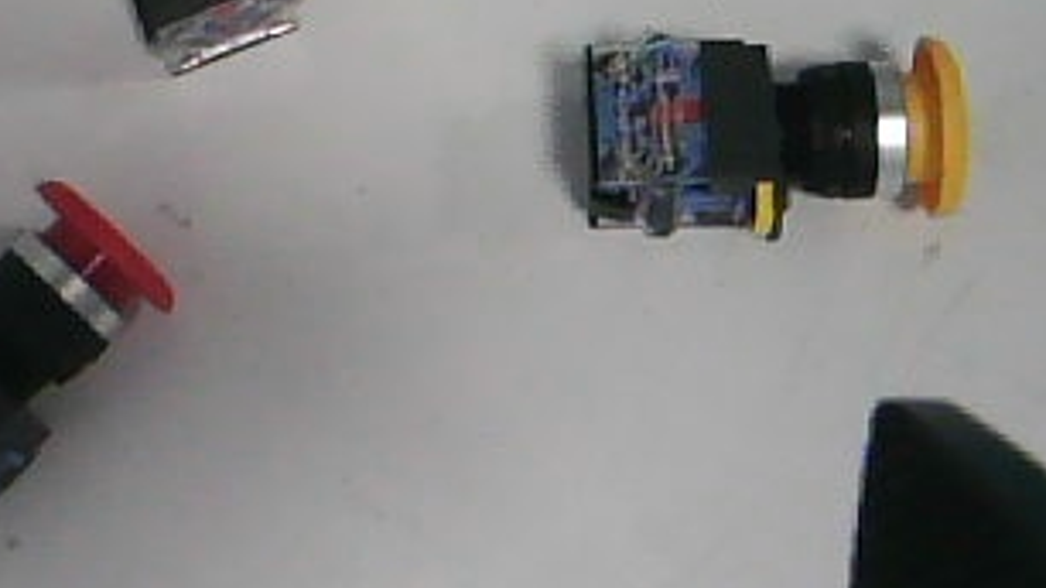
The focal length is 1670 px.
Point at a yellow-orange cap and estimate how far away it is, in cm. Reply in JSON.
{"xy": [938, 97], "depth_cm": 34.2}
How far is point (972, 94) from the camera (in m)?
0.378
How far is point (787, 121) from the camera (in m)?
0.350
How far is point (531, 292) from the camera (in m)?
0.359
